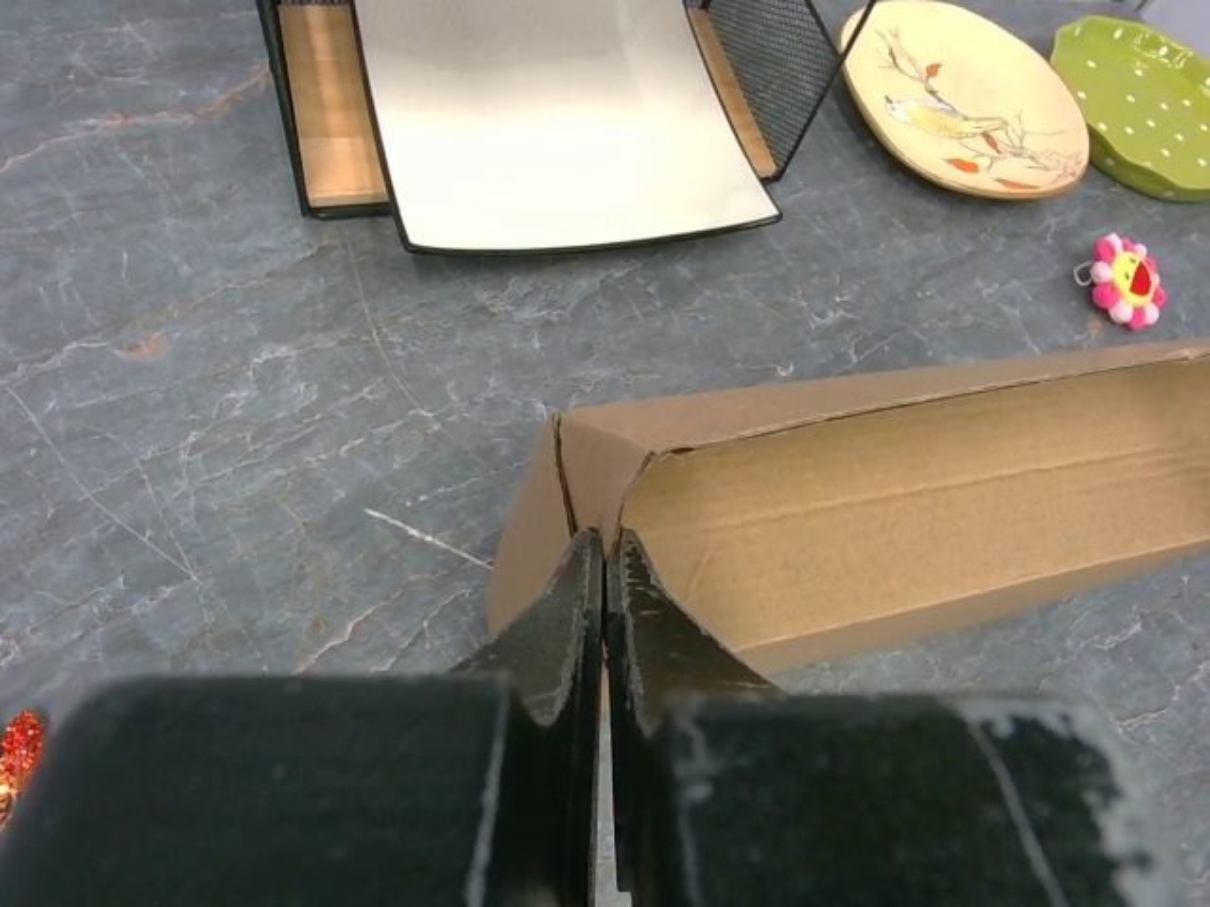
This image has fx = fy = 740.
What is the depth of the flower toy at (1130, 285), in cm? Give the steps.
Real size ~ 6.3 cm
Opposite edges: (1095, 250), (1158, 313)
Size in the image = sqrt((1158 - 1095)**2 + (313 - 250)**2) = 89 px
Depth = focal length * real size / size in the image = 740 * 6.3 / 89 = 52.4 cm
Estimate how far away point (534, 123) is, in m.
0.43
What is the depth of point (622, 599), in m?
0.10
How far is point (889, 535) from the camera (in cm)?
18.6
